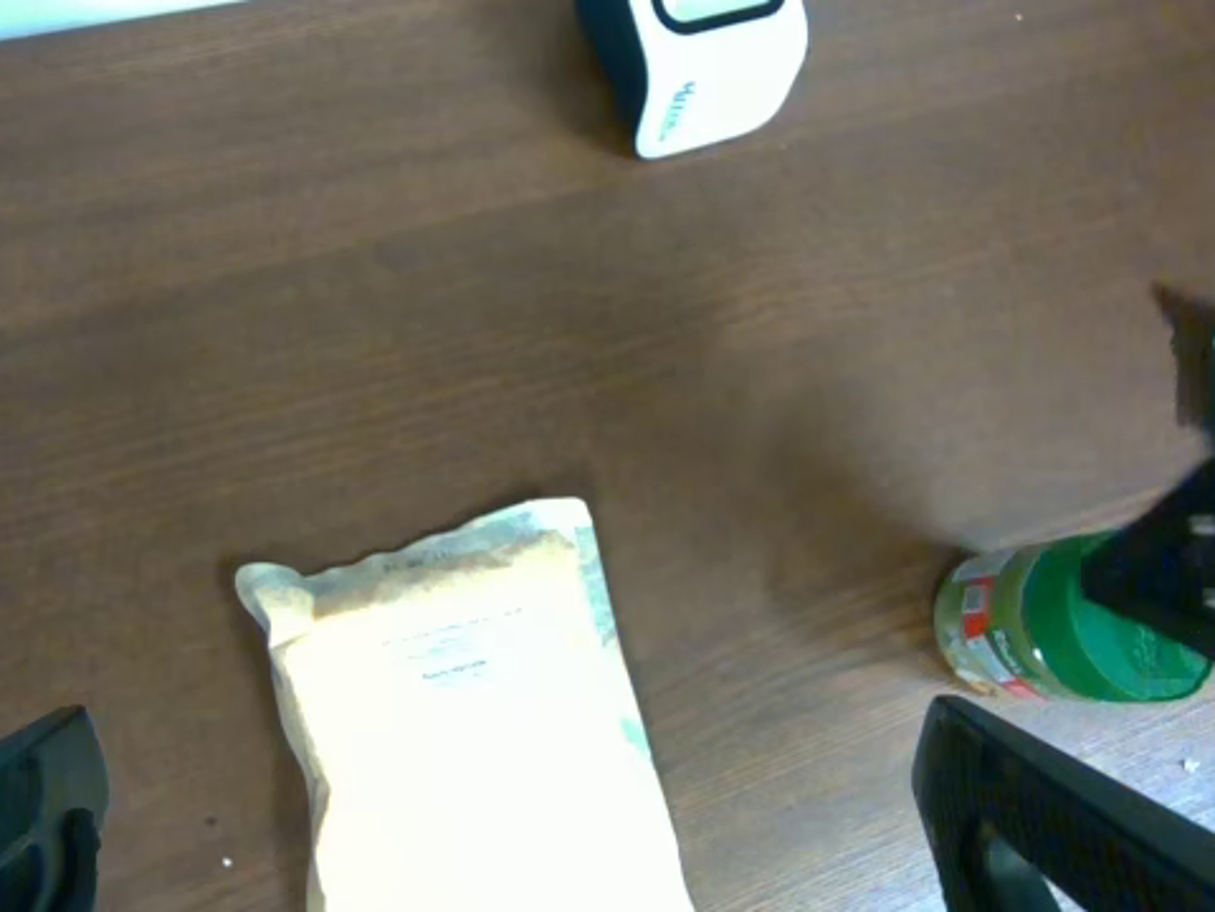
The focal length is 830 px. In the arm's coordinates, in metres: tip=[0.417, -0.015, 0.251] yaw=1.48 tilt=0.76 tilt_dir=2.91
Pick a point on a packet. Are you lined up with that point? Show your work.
Packet: at (449, 670)
Going straight down, the gripper lands at: (430, 718)
Error right in the picture ≈ 0.007 m
Error up in the picture ≈ 0.019 m
Picture right, in the arm's axes = (cos(yaw), sin(yaw)) = (cos(1.48), sin(1.48)) = (0.091, 0.996)
Picture up, in the arm's axes = (-sin(yaw), cos(yaw)) = (-0.996, 0.091)
Move = error right × picture right + error up × picture up = 0.007 × (0.091, 0.996) + 0.019 × (-0.996, 0.091) = (-0.018, 0.009) m
Goal = tip + move = (0.417, -0.015) + (-0.018, 0.009) = (0.399, -0.006) m
Length of the move = √((-0.018)² + 0.009²) = 0.02012 m
Lined up (within 0.02 m)? 0.02012 ≥ 0.02, so no
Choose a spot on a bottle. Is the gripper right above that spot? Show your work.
Bottle: at (1034, 642)
Going straight down, the gripper lands at: (430, 718)
Error right in the picture ≈ 0.234 m
Error up in the picture ≈ 0.030 m
Picture right, in the arm's axes = (cos(yaw), sin(yaw)) = (cos(1.48), sin(1.48)) = (0.091, 0.996)
Picture up, in the arm's axes = (-sin(yaw), cos(yaw)) = (-0.996, 0.091)
Move = error right × picture right + error up × picture up = 0.234 × (0.091, 0.996) + 0.030 × (-0.996, 0.091) = (-0.009, 0.236) m
Goal = tip + move = (0.417, -0.015) + (-0.009, 0.236) = (0.408, 0.221) m
Length of the move = √((-0.009)² + 0.236²) = 0.236 m
Lined up (within 0.02 m)? 0.236 ≥ 0.02, so no
